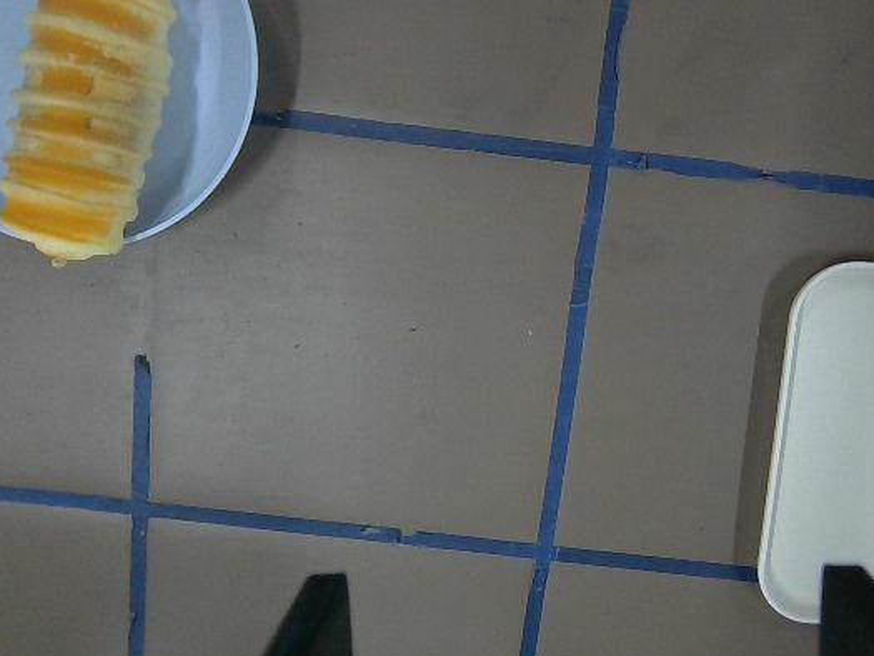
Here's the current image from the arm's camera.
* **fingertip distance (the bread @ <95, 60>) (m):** 0.350
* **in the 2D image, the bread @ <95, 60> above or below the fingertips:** above
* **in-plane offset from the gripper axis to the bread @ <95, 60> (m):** 0.218 left, 0.151 up
